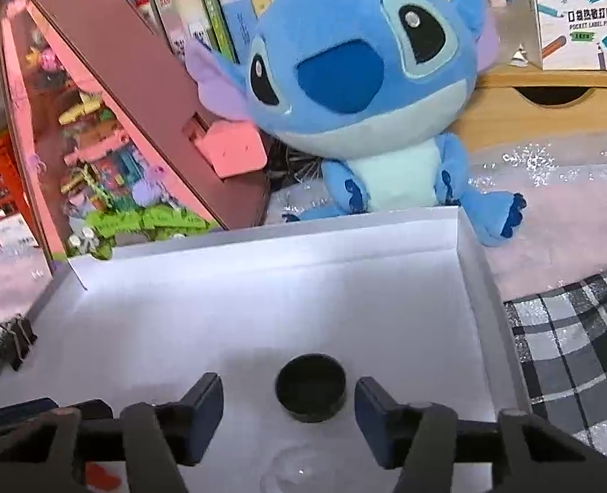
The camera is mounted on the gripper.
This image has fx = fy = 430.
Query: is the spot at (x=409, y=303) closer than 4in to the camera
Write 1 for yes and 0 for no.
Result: 0
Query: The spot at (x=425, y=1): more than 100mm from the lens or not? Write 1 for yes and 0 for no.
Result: 1
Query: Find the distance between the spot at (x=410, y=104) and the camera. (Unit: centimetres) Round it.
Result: approx. 22cm
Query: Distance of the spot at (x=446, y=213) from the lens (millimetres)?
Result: approx. 251mm
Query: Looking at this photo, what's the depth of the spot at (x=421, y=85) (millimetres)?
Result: approx. 214mm
